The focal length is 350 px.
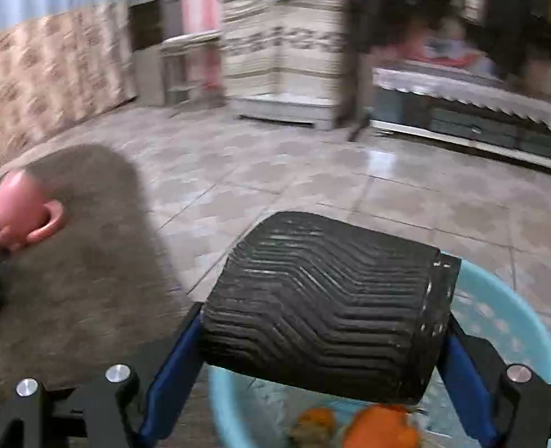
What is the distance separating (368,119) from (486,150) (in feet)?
2.492

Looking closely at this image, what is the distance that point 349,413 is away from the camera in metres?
0.387

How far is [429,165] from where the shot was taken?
1561 mm

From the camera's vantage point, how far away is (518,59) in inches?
47.13

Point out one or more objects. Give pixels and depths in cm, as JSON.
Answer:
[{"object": "black ridged roll", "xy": [326, 308], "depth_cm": 9.7}, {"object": "basket", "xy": [231, 432], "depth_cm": 17.2}]

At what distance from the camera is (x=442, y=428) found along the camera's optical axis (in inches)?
12.37

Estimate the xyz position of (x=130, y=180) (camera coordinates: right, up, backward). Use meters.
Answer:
(-0.222, 0.064, -0.489)

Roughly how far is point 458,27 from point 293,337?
7.117 ft

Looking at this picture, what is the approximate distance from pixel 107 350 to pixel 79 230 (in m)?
0.174

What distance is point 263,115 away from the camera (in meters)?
2.067

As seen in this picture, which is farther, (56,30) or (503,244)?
(56,30)

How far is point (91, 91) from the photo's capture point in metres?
2.432

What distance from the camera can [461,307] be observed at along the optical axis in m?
0.285

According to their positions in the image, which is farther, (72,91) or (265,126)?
(72,91)

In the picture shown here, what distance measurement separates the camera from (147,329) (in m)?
0.242

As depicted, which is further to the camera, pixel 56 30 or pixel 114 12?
pixel 114 12

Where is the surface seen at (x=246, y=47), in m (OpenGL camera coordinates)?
(-0.197, 1.041, -1.861)

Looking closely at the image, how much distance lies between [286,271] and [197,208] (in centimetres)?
125.7
